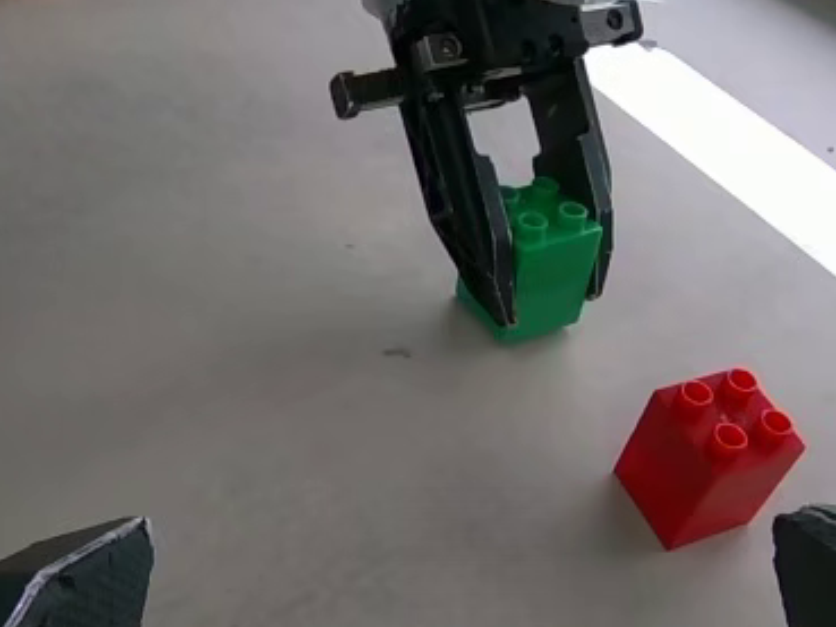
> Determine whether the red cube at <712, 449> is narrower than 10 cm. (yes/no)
yes
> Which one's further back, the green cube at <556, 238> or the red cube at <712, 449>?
green cube
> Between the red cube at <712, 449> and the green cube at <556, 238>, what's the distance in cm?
8.3
